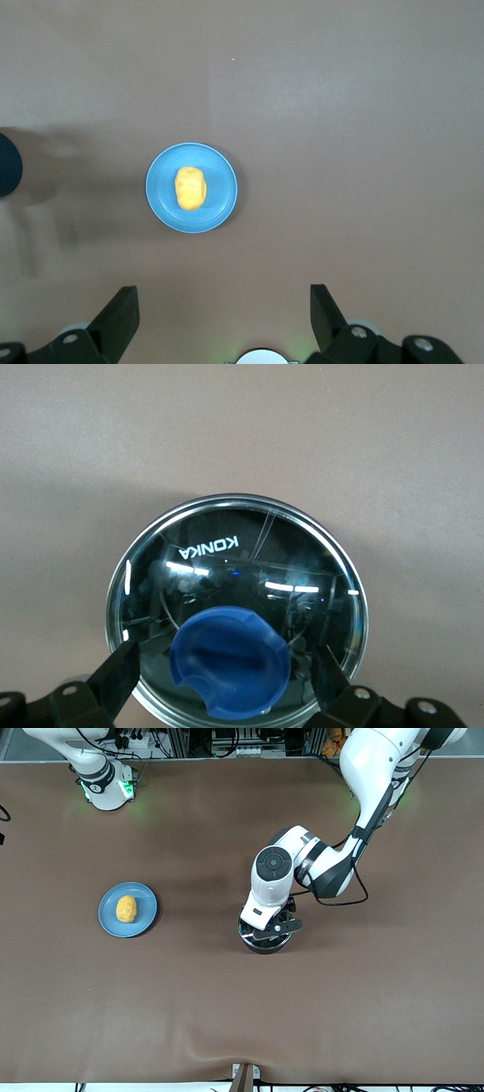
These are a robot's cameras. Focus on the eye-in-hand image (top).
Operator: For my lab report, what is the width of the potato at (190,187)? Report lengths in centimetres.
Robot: 6.3
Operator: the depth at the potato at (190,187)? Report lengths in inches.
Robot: 23.4
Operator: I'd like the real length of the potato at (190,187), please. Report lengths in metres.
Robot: 0.089
